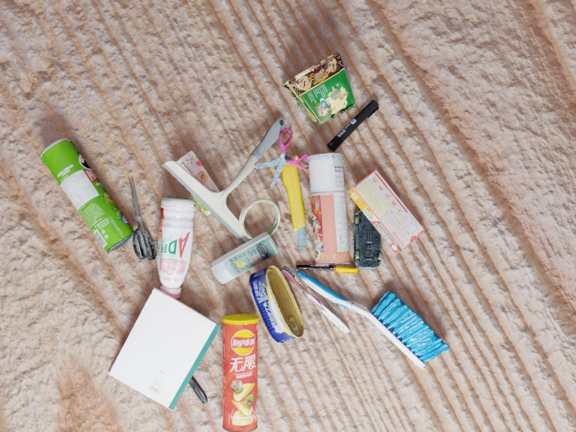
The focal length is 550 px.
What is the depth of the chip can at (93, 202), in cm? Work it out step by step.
Opposite edges: (52, 143), (122, 245)
Physical span across the line of sight ≈ 24.4 cm
Span in the image = √((122 − 52)² + (245 − 143)²) = 124 px
Depth = focal length × physical span ÷ span in the image = 550 × 24.4 ÷ 124 = 108.2 cm
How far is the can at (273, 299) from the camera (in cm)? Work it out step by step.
Opposite edges: (261, 269), (291, 339)
Physical span across the line of sight ≈ 14.7 cm
Span in the image = √((291 − 261)² + (339 − 269)²) = 76 px
Depth = focal length × physical span ÷ span in the image = 550 × 14.7 ÷ 76 = 106.4 cm
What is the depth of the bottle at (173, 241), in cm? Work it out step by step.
Opposite edges: (179, 198), (170, 296)
Physical span across the line of sight ≈ 19.2 cm
Span in the image = √((179 − 170)² + (296 − 198)²) = 98 px
Depth = focal length × physical span ÷ span in the image = 550 × 19.2 ÷ 98 = 107.8 cm
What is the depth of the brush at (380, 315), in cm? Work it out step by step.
Opposite edges: (297, 271), (425, 365)
Physical span across the line of sight ≈ 31.2 cm
Span in the image = √((425 − 297)² + (365 − 271)²) = 159 px
Depth = focal length × physical span ÷ span in the image = 550 × 31.2 ÷ 159 = 107.9 cm
